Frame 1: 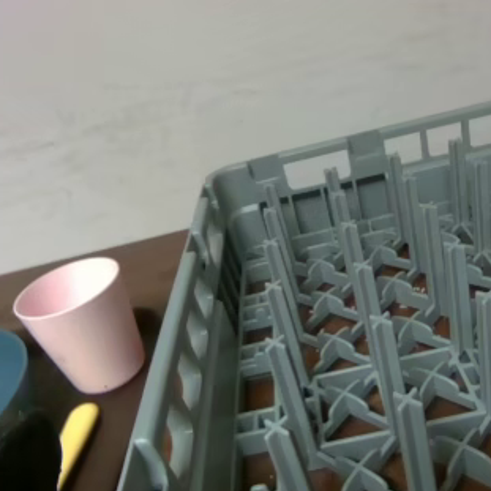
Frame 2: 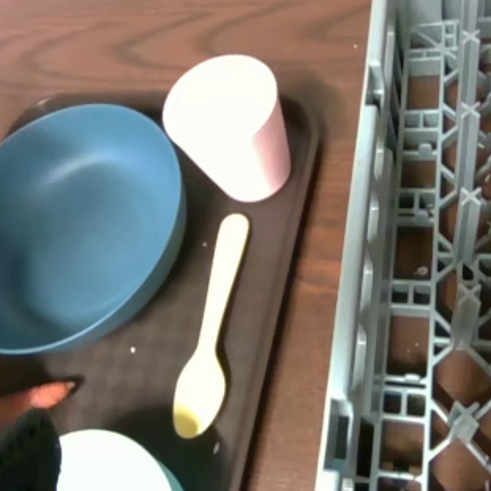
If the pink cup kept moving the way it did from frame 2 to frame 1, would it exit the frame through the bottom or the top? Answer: the bottom
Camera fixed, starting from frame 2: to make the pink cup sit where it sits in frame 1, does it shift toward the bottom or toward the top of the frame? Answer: toward the bottom
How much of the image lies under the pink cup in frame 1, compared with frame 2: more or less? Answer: less
